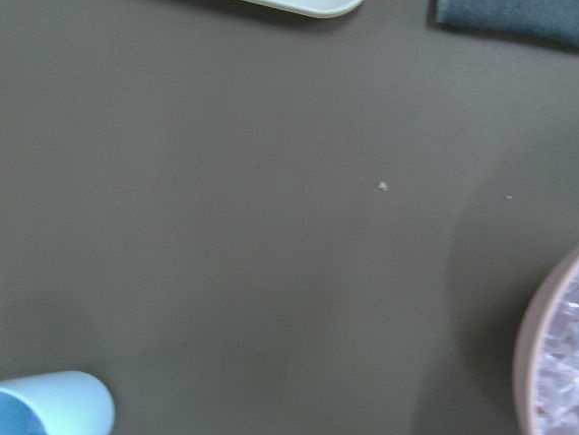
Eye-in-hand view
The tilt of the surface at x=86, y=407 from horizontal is 82 deg.
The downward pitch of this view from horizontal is 82 deg.
